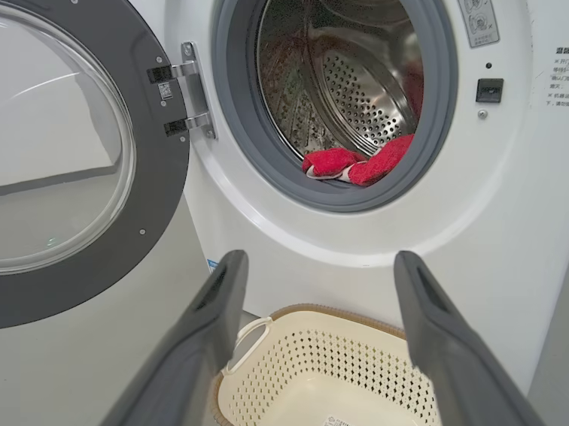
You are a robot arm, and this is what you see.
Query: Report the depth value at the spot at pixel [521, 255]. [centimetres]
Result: About 36.8 centimetres from the camera.
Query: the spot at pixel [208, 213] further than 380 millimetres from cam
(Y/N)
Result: Y
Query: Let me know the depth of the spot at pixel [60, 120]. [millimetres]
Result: About 457 millimetres.
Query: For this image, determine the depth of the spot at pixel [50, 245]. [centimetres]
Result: It's roughly 49.3 centimetres from the lens.
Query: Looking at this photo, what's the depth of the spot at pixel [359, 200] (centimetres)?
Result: Its depth is about 48.3 centimetres.
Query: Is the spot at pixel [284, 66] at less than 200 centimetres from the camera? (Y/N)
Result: Y
